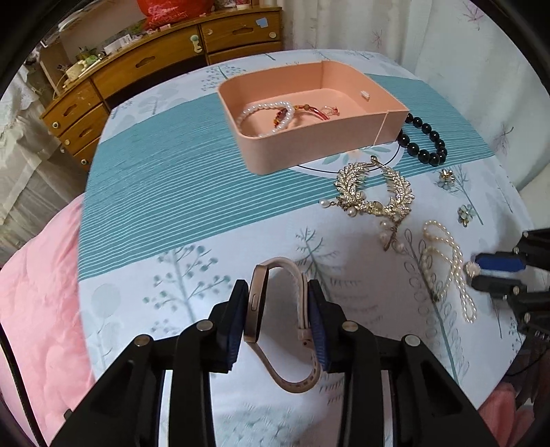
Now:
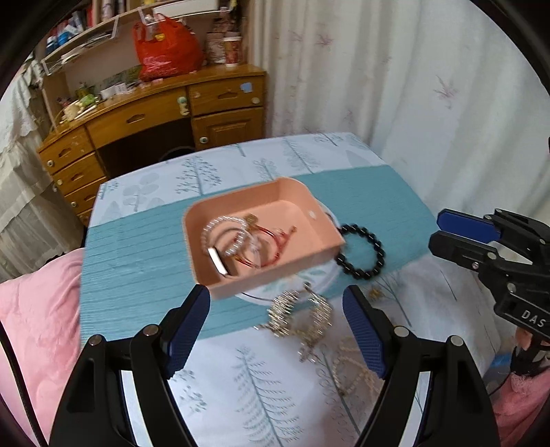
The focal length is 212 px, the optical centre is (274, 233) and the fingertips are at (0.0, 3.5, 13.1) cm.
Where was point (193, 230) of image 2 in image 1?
[230, 105]
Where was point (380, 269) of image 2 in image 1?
[445, 156]
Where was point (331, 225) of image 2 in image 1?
[391, 96]
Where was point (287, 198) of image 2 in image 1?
[331, 85]
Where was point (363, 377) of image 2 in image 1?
[454, 277]
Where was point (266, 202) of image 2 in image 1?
[308, 89]
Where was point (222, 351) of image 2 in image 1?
[279, 237]
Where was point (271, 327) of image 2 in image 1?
[341, 202]
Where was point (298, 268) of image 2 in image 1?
[359, 144]
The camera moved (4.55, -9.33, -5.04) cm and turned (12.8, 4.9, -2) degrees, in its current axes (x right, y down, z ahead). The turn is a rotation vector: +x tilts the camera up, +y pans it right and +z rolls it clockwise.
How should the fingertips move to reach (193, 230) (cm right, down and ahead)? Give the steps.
Match in image 1: (230, 105)
Lens distortion: too large to triangulate
Estimated depth ≈ 27.6 cm
Right of the camera ≈ -11.1 cm
Down from the camera ≈ -0.3 cm
From the fingertips = (right, down, depth) - fingertips = (-11.1, -0.3, 27.6) - (0.0, 3.5, 13.1) = (-11.1, -3.8, 14.5) cm
Would closing now pinch that exact spot? no
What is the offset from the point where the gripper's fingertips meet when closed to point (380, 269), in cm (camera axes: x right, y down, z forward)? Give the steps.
Match in image 1: (445, 156)
Lens distortion: too large to triangulate
Estimated depth ≈ 26.6 cm
Right of the camera ≈ 14.9 cm
Down from the camera ≈ 5.0 cm
From the fingertips = (right, down, depth) - fingertips = (14.9, 5.0, 26.6) - (0.0, 3.5, 13.1) = (14.9, 1.5, 13.5) cm
Would closing now pinch that exact spot? no
